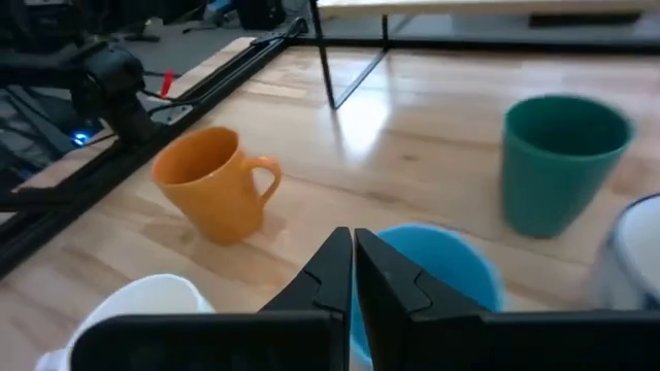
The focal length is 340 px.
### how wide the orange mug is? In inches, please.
~3.1 inches.

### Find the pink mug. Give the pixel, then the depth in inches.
Not in frame.

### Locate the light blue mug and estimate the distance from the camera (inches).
[443, 269], 8.3 inches

